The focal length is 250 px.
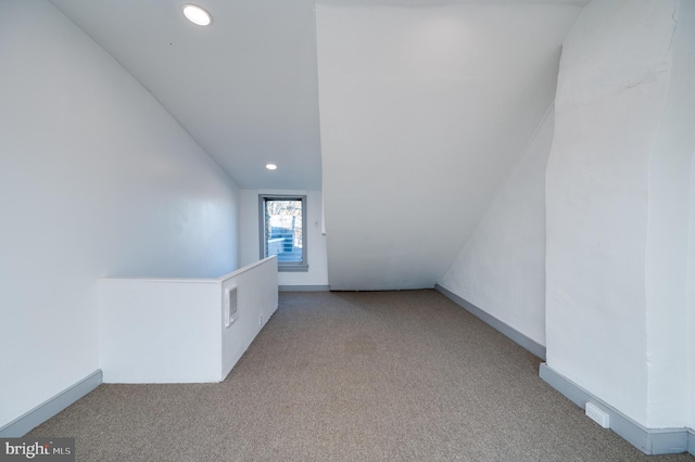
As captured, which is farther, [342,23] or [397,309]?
[397,309]

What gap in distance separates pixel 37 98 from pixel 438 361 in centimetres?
323

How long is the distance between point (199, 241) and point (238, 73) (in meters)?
2.01

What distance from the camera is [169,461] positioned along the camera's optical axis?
1188 mm

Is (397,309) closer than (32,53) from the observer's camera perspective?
No

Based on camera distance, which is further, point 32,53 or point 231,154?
point 231,154

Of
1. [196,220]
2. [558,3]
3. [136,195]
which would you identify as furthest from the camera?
[196,220]

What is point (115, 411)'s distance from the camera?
1509 mm

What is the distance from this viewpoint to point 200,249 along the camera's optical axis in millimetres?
3109

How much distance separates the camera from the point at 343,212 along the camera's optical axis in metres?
2.93

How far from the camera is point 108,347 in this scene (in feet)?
5.76

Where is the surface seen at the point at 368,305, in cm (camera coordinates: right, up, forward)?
(32, -113, 378)

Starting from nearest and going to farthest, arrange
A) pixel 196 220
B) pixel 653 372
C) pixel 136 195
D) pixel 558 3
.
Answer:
pixel 653 372
pixel 558 3
pixel 136 195
pixel 196 220

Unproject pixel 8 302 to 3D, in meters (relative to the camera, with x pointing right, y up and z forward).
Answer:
(-1.71, -0.36, 1.25)

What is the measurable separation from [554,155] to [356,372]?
84.8 inches

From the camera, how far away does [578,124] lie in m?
1.56

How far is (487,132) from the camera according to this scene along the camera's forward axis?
7.37ft

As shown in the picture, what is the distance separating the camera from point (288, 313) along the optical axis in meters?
3.40

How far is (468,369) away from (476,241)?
5.68 ft

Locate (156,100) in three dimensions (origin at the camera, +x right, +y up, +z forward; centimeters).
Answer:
(-178, 122, 231)

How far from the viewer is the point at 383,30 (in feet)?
5.40

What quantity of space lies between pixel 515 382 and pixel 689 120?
1816 millimetres

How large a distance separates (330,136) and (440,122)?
0.96 m
